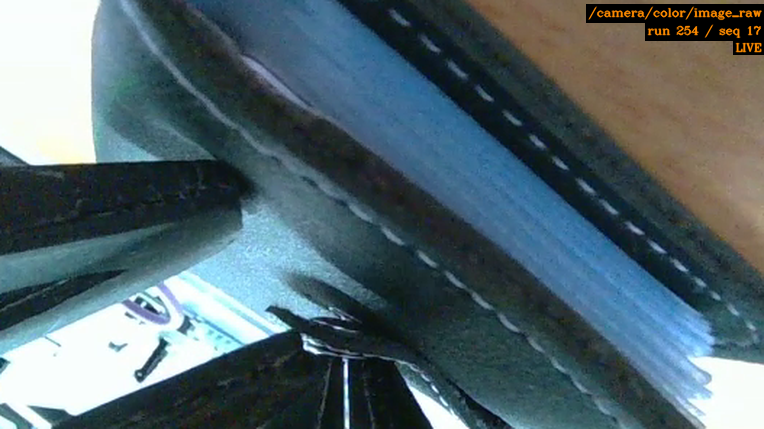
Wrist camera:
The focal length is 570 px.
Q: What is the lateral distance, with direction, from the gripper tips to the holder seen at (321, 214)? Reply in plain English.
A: Roughly 0.3 cm left for the holder seen at (321, 214).
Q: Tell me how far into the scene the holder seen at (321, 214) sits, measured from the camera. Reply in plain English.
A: 5.4 cm.
